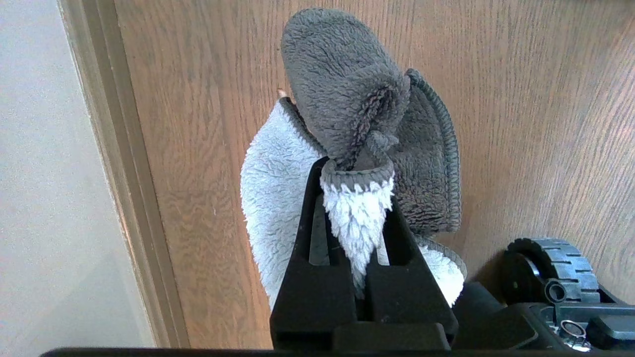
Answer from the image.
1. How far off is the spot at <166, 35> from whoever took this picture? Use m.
I'd estimate 0.407m.
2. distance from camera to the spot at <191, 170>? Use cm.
It's about 48.5cm away.
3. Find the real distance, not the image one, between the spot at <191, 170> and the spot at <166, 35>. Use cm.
~18.5cm
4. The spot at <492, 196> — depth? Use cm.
I'd estimate 50.5cm.
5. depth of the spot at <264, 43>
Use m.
I'd estimate 0.414m.
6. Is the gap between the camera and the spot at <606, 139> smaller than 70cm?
yes
